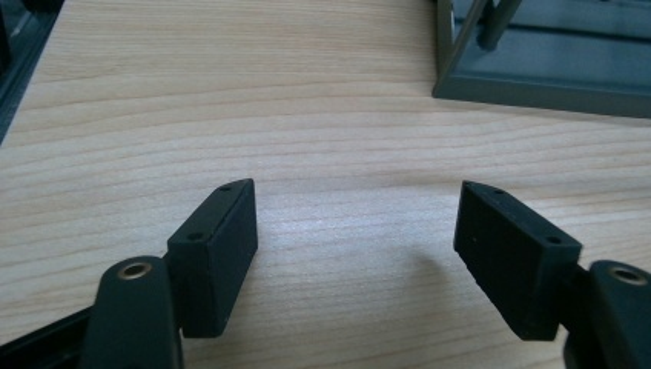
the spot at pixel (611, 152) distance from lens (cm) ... 15.1
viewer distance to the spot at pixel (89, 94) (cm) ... 13.4
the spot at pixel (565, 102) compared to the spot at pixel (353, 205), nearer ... spot at pixel (353, 205)
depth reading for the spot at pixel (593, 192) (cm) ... 13.8
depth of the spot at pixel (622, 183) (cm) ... 14.3
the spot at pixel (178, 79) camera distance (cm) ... 14.3
